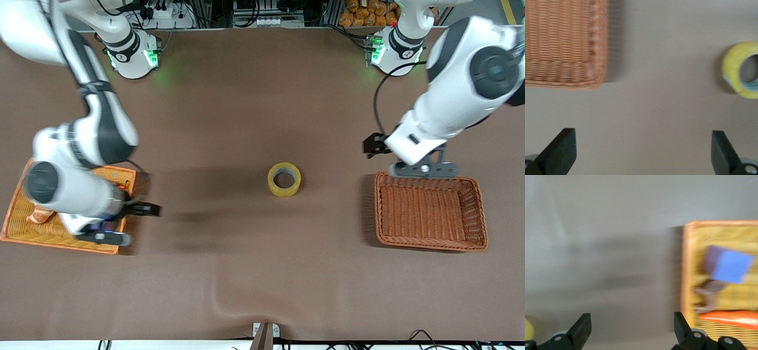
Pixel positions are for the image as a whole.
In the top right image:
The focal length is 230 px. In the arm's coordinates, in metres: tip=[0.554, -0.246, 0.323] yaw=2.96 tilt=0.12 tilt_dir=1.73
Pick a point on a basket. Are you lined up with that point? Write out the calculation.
Basket: at (531, 13)
Spot straight below the gripper: (647, 54)
Error right in the image ≈ -0.224 m
Error up in the image ≈ 0.088 m
Image right, in the arm's axes = (cos(yaw), sin(yaw)) = (cos(2.96), sin(2.96)) = (-0.984, 0.181)
Image up, in the arm's axes = (-sin(yaw), cos(yaw)) = (-0.181, -0.984)
Move = error right · image right + error up · image up = -0.224 · (-0.984, 0.181) + 0.088 · (-0.181, -0.984) = (0.204, -0.127) m
Target = tip + move = (0.554, -0.246) + (0.204, -0.127) = (0.758, -0.373) m
Distance to move = √(0.204² + (-0.127)²) = 0.240 m
Lined up (within 0.02 m)? 0.240 ≥ 0.02, so no
